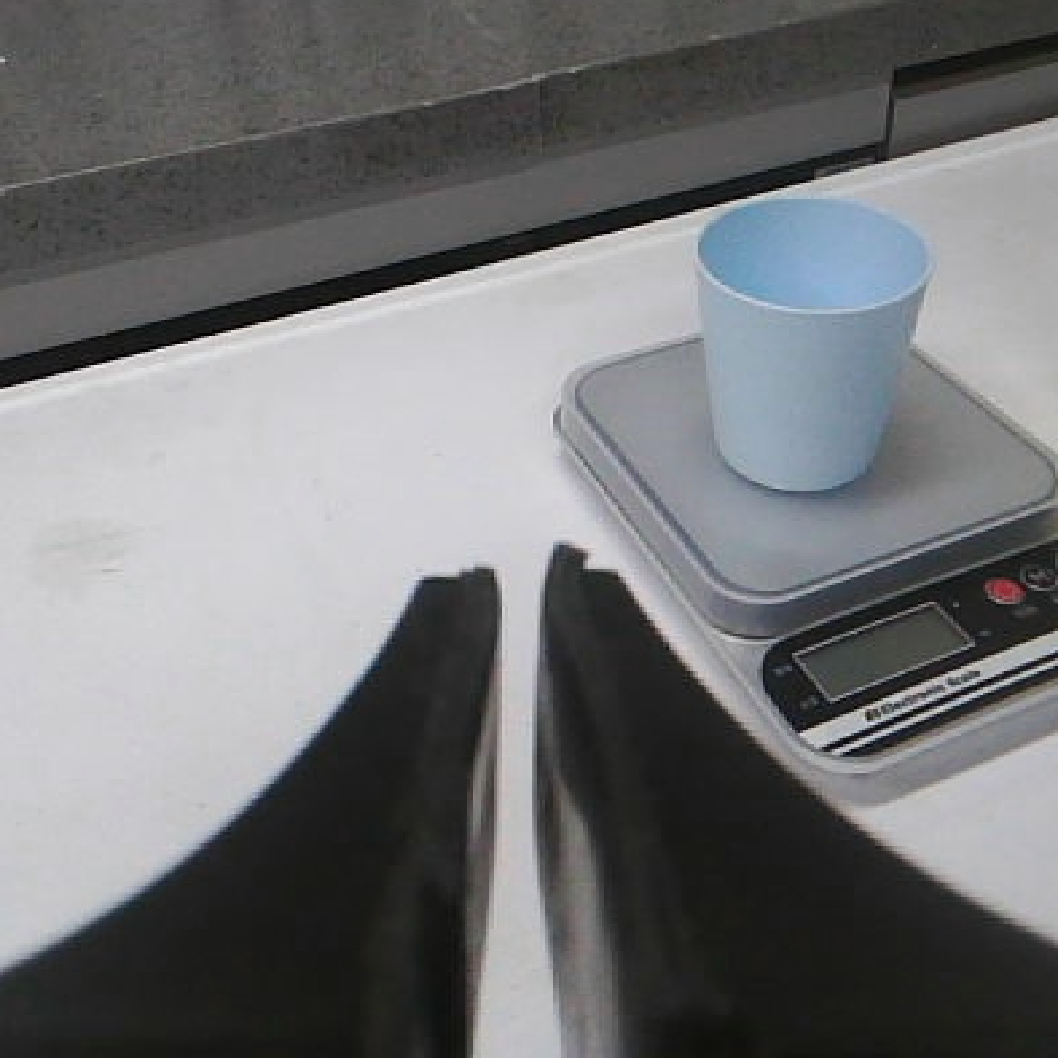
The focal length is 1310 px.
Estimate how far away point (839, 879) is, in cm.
7.0
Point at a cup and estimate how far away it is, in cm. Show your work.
Pixel: (812, 280)
Edge pixels: (813, 197), (813, 490)
Size in pixels = 490 - 197 = 293 px
True size ≈ 10.1 cm
Depth = focal length × true size / size in pixels = 1310 × 10.1 / 293 = 45.2 cm
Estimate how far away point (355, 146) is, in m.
0.604
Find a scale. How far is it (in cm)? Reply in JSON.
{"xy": [895, 613], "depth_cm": 42.9}
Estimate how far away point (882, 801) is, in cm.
39.4
